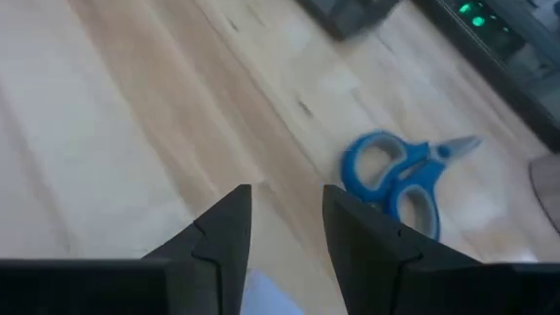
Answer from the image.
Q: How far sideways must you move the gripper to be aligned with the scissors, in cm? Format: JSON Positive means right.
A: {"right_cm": 8.3}
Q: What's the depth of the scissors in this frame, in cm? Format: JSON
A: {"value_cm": 19.8}
